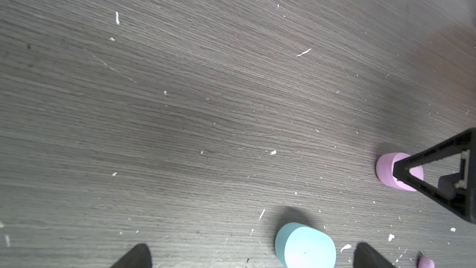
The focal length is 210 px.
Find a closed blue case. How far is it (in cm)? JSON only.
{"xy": [305, 252], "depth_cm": 18.7}
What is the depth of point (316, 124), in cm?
24.0
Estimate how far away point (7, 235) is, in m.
0.136
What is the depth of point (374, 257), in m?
0.081
